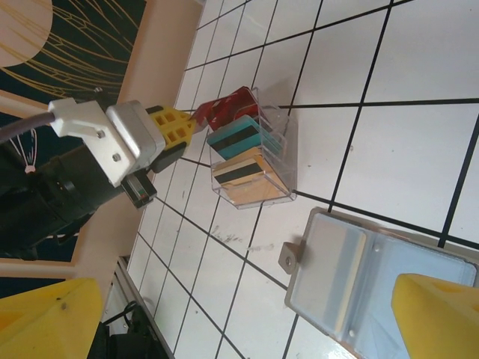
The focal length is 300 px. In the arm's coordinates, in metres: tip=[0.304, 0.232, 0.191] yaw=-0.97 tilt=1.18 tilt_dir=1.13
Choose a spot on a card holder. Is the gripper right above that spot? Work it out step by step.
Card holder: at (374, 277)
Spot straight below the gripper: (456, 306)
Error right in the image ≈ -0.047 m
Error up in the image ≈ 0.024 m
Image right, in the arm's axes = (cos(yaw), sin(yaw)) = (cos(-0.97), sin(-0.97)) = (0.565, -0.825)
Image up, in the arm's axes = (-sin(yaw), cos(yaw)) = (0.825, 0.565)
Move = error right × image right + error up × image up = -0.047 × (0.565, -0.825) + 0.024 × (0.825, 0.565) = (-0.007, 0.052) m
Goal = tip + move = (0.304, 0.232) + (-0.007, 0.052) = (0.297, 0.284) m
Length of the move = √((-0.007)² + 0.052²) = 0.052 m
Lined up (within 0.02 m)? 0.052 ≥ 0.02, so no
